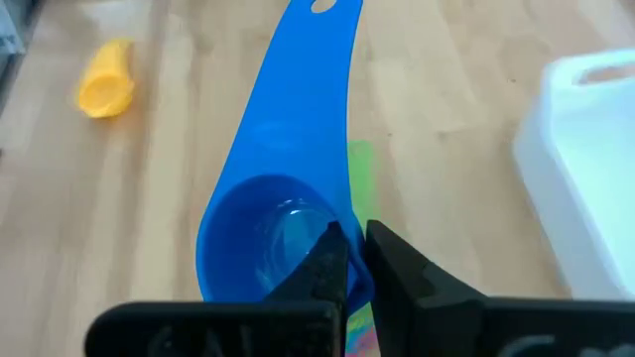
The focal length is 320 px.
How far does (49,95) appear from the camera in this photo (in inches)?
14.22

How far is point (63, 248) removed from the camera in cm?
28.3

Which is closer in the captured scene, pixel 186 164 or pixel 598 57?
pixel 598 57

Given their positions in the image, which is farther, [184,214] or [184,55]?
[184,55]

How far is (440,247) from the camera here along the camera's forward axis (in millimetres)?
254

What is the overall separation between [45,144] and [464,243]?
41.9 cm

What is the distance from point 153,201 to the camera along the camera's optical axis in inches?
11.54

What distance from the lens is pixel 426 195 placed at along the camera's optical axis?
0.893ft

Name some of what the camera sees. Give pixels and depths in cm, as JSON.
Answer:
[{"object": "mid blue cup", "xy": [268, 248], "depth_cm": 12.8}]

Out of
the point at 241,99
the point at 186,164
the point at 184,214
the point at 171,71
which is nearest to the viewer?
the point at 184,214

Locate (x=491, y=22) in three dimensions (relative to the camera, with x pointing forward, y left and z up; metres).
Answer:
(0.344, -0.186, 0.170)

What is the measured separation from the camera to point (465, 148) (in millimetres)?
287

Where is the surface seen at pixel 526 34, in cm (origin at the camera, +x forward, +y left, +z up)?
(33.3, -21.7, 15.3)

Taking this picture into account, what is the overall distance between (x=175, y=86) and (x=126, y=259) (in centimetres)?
18.6

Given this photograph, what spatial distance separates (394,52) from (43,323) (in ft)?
1.321

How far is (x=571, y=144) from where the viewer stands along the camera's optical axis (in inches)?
10.81

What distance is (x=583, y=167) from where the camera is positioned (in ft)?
0.875

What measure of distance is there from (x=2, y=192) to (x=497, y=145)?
0.473 metres
